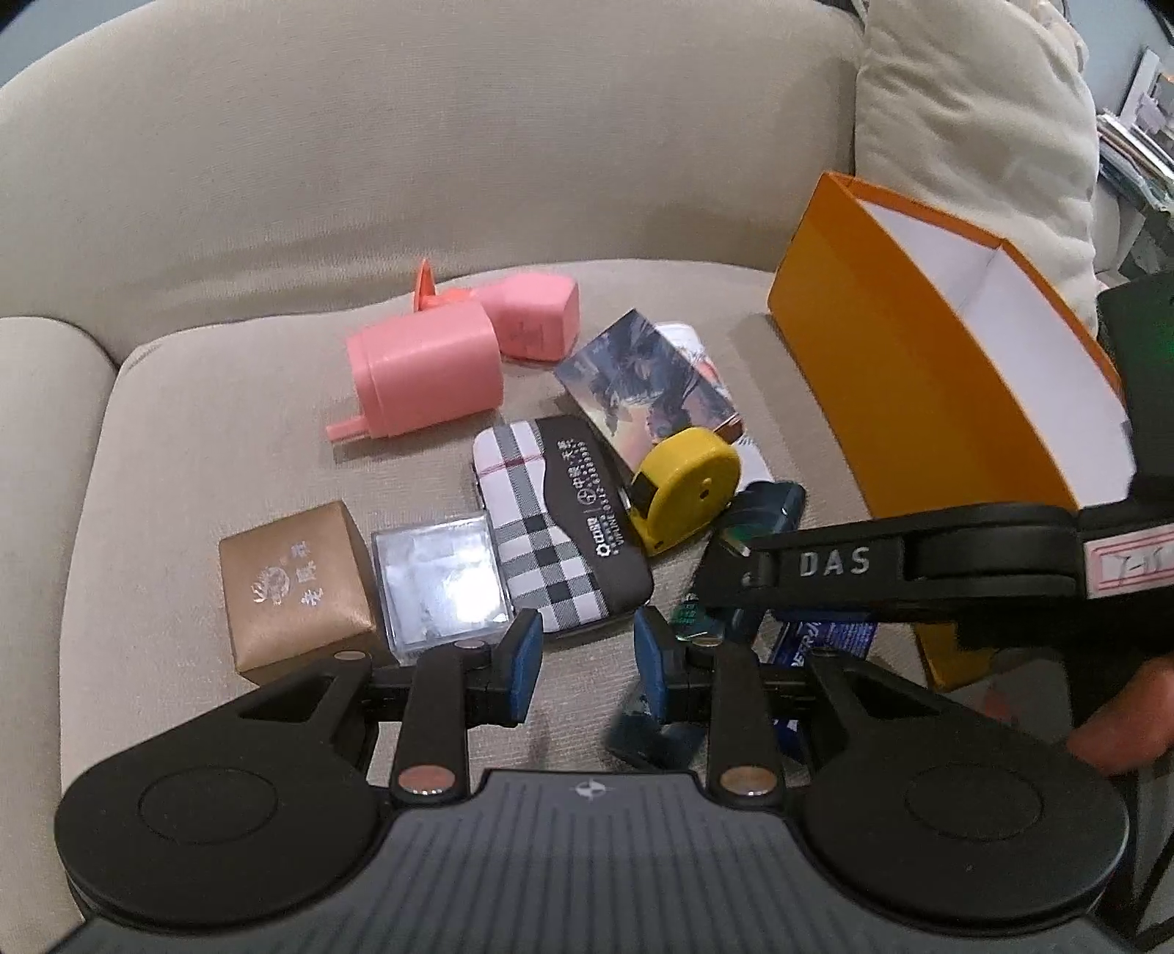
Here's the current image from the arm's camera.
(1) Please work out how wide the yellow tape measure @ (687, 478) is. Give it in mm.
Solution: 51 mm
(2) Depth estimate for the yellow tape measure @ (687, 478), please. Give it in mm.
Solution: 211 mm
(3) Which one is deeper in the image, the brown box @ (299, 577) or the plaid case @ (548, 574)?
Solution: the plaid case
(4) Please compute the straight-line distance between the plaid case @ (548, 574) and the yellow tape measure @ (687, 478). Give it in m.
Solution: 0.065 m
